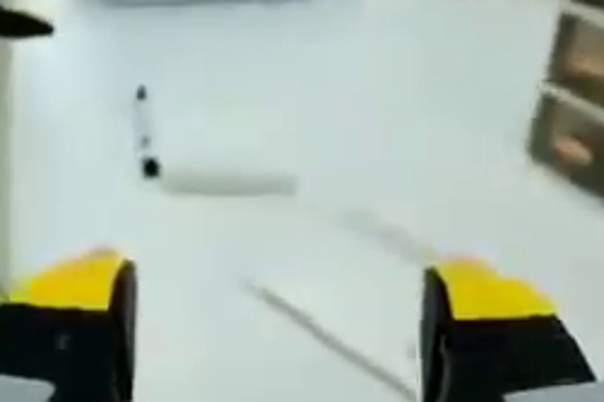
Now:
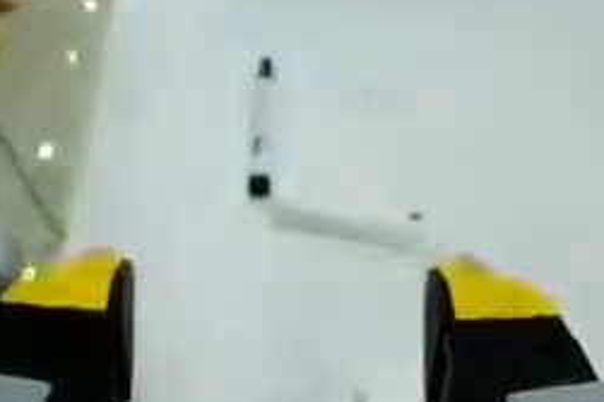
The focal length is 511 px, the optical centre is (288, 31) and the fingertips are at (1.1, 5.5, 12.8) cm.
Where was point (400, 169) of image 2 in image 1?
[264, 145]
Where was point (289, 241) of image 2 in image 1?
[184, 202]
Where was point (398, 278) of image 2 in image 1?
[281, 215]
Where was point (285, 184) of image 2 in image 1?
[171, 162]
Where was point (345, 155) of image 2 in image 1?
[217, 140]
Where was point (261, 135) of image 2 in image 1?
[147, 136]
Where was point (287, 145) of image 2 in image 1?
[169, 139]
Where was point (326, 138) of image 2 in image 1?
[205, 134]
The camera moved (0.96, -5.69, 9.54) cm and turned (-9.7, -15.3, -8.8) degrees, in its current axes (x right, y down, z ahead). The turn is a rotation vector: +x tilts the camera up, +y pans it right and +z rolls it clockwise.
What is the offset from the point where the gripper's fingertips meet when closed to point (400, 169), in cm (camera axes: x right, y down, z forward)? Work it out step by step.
Match in image 1: (264, 145)
Lens distortion: small
Corrected for the turn = (264, 145) rotated by (9.7, 15.3, 8.8) degrees = (390, 63)
Parallax in y = 63 - 169 = -106 px
Pixels from centre = 63 - 31 = 32 px
Depth = (focal length * move down - pixels from centre * move ahead) / parallax = (511 * (-5.69) - 32 * 9.54) / (-106) = (-2907.59 - 305.28) / (-106) = -3212.87 / (-106) = 30.3 cm
Right of the camera ≈ 7.0 cm
Down from the camera ≈ 8.6 cm
From the fingertips = (right, down, depth) - fingertips = (7.0, 8.6, 30.3) - (1.1, 5.5, 12.8) = (5.9, 3.1, 17.5) cm
Would the fingertips close on that exact spot? no
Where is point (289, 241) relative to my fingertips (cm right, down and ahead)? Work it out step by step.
Match in image 1: (184, 202)
Lens distortion: large, but it has little effect on this depth
Corrected for the turn = (184, 202) rotated by (9.7, 15.3, 8.8) degrees = (306, 101)
Parallax in y = 101 - 241 = -140 px
Pixels from centre = 101 - 31 = 70 px
Depth = (focal length * move down - pixels from centre * move ahead) / parallax = (511 * (-5.69) - 70 * 9.54) / (-140) = (-2907.59 - 667.8) / (-140) = -3575.39 / (-140) = 25.5 cm
Right of the camera ≈ 0.1 cm
Down from the camera ≈ 11.2 cm
From the fingertips = (right, down, depth) - fingertips = (0.1, 11.2, 25.5) - (1.1, 5.5, 12.8) = (-1.0, 5.7, 12.7) cm
Would the fingertips close on that exact spot? no
